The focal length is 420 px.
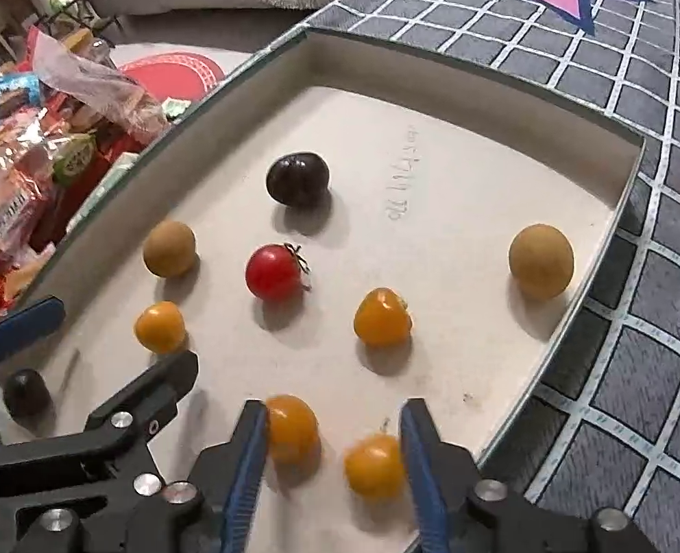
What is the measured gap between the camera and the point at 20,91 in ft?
1.913

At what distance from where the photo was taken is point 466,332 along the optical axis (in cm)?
15.3

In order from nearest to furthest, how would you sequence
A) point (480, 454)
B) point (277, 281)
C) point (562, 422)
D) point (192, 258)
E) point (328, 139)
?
point (480, 454) < point (562, 422) < point (277, 281) < point (192, 258) < point (328, 139)

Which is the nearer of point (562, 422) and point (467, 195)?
point (562, 422)

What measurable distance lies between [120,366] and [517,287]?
0.591 ft

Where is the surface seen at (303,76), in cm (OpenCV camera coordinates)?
(-2.3, -13.0, 25.2)

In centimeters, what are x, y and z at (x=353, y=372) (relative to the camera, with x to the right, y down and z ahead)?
(0.5, 3.5, 15.4)

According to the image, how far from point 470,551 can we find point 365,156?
18.4cm

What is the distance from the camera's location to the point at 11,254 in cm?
44.3

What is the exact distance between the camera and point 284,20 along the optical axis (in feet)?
4.638

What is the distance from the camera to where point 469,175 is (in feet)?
0.618

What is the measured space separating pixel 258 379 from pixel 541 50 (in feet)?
0.892

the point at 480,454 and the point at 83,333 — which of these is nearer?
the point at 480,454

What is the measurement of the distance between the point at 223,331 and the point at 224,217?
0.064 metres

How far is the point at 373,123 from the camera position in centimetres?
22.0

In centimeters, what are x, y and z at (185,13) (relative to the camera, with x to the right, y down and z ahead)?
(-79.0, -139.0, 178.6)

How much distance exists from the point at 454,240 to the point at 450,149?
5.6 centimetres

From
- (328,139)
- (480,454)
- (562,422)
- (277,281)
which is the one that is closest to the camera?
(480,454)

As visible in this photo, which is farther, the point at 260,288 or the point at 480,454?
the point at 260,288

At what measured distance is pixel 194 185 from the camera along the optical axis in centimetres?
22.8

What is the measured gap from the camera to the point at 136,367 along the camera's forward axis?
0.176 m

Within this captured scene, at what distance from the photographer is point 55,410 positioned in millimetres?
176

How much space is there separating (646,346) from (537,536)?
0.378 feet
